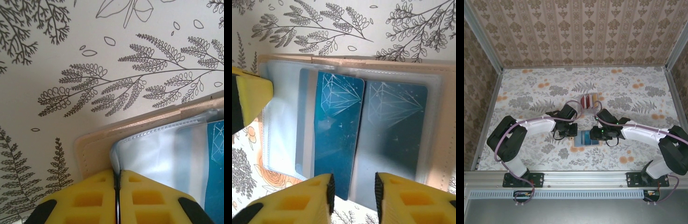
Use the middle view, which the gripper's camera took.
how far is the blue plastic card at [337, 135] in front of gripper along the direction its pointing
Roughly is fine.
4 centimeters

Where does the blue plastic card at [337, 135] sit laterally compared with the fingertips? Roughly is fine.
left by 1 centimeter

